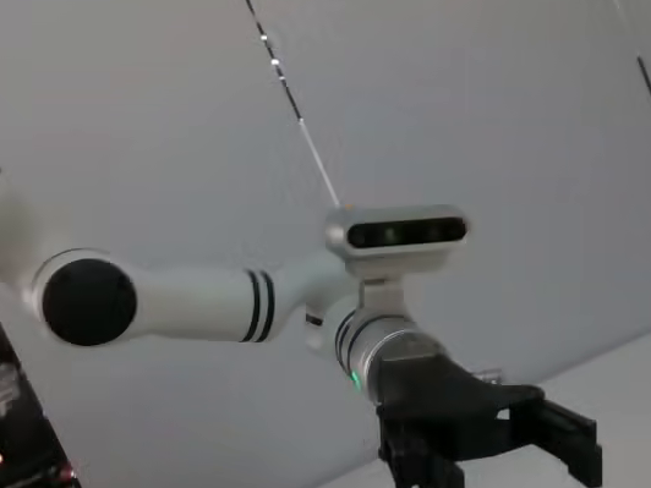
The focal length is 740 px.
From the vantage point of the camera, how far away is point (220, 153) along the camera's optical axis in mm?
856

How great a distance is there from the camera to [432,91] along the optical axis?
86.9 centimetres

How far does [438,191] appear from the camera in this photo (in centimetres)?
87.9

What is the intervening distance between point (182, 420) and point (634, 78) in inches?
26.48

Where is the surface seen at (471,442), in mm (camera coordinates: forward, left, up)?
(409, -82, -111)

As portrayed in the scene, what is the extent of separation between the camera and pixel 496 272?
2.923ft

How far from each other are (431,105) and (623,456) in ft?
1.45

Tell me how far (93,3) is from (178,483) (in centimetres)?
55.6

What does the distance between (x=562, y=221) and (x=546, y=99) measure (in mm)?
147

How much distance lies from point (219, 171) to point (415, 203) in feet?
0.76

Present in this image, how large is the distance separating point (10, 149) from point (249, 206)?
26.6 cm

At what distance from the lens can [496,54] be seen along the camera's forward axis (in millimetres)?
871

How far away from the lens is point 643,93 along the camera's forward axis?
88.6 cm

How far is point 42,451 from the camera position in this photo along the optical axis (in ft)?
7.83

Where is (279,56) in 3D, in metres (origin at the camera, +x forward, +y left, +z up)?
(0.854, 0.052, 0.213)

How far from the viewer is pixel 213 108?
85.2 centimetres

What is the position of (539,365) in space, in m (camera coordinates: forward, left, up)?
(0.903, -0.263, -0.149)

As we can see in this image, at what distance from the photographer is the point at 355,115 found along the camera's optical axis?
2.840 ft
